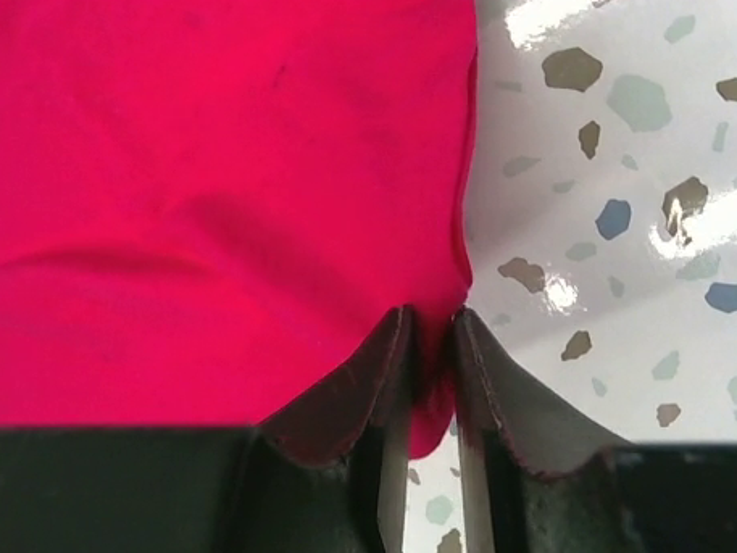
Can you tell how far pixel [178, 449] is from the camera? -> about 3.5 centimeters
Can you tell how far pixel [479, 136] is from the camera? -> about 23.9 centimeters
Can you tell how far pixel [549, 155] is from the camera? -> about 23.2 centimeters
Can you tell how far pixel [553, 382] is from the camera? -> about 25.6 centimeters
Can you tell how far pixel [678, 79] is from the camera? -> about 21.0 centimeters
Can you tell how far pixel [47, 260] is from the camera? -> about 32.1 centimeters
